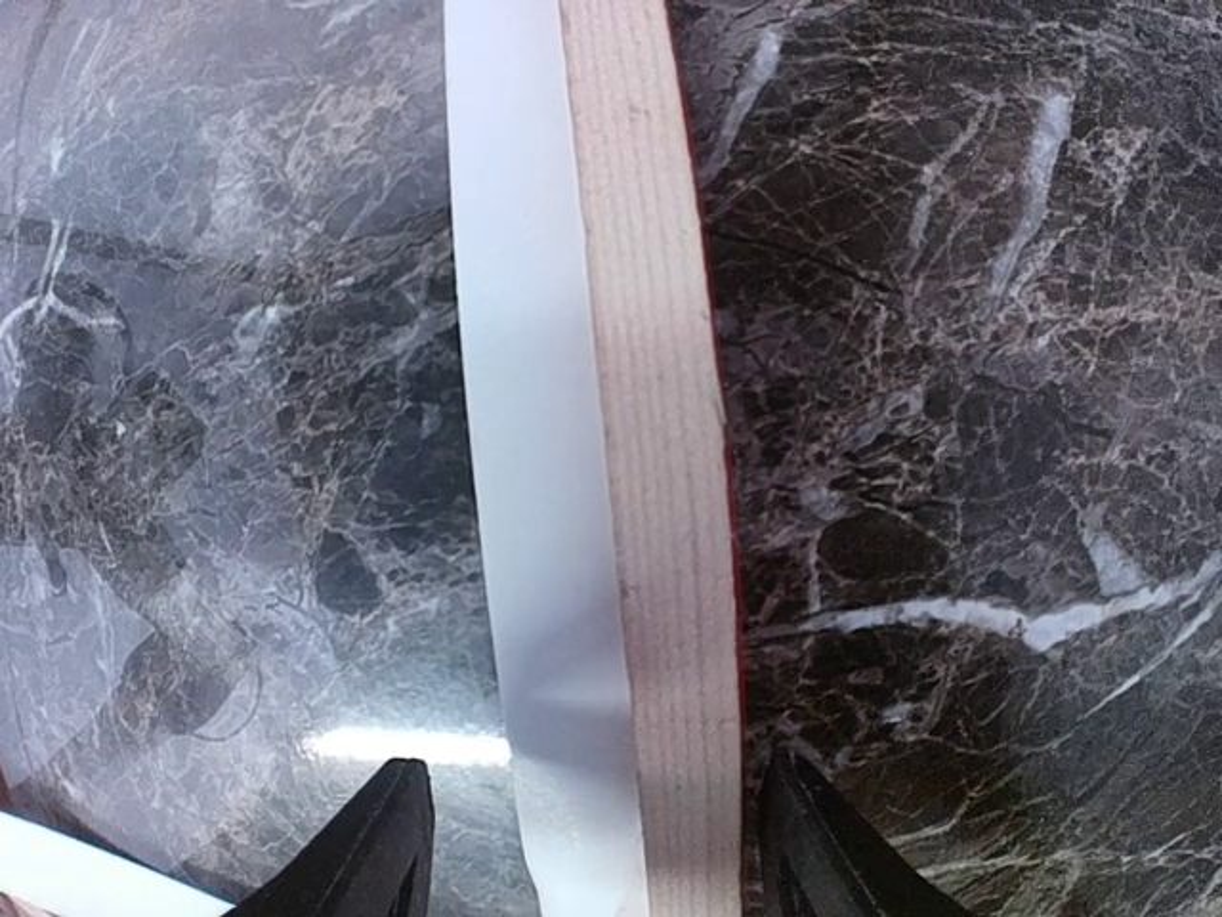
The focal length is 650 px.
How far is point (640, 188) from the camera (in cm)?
9.6
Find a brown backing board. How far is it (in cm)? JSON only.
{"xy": [663, 419], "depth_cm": 9.8}
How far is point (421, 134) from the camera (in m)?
0.111
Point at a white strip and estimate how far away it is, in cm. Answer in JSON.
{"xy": [520, 237], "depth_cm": 10.3}
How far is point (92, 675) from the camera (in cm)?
15.0
